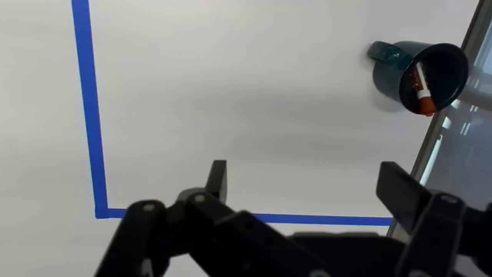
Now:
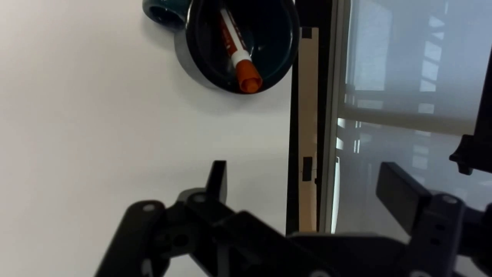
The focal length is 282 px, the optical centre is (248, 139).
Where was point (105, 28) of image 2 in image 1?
[340, 59]
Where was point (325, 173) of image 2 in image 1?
[423, 146]
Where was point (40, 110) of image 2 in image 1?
[296, 101]
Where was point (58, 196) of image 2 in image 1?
[291, 145]
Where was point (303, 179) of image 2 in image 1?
hidden
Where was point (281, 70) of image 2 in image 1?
[445, 101]
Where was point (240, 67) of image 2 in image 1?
[423, 101]
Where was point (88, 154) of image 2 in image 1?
[311, 126]
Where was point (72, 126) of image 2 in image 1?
[308, 111]
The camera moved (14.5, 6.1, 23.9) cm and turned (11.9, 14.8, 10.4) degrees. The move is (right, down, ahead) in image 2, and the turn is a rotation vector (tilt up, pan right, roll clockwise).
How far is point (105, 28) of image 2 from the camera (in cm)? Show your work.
Same point in image 1: (340, 59)
Lens distortion: small
Without the rotation = (340, 59) rotated by (-11.9, -14.8, -10.4) degrees = (253, 114)
Parallax in x = 253 − 105 = 148 px
Pixels from centre = 253 − 248 = 5 px
Depth = (focal length × move right − pixels from centre × move ahead) / parallax = (282 × 14.5 − 5 × 23.9) / 148 = (4089 − 119.5) / 148 = 3969.5 / 148 = 26.8 cm
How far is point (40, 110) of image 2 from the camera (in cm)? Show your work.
Same point in image 1: (296, 101)
Lens distortion: small
Without the rotation = (296, 101) rotated by (-11.9, -14.8, -10.4) degrees = (220, 159)
Parallax in x = 220 − 40 = 180 px
Pixels from centre = 220 − 248 = -28 px
Depth = (focal length × move right − pixels from centre × move ahead) / parallax = (282 × 14.5 − (-28) × 23.9) / 180 = (4089 − (-669.2)) / 180 = 4758.2 / 180 = 26.4 cm
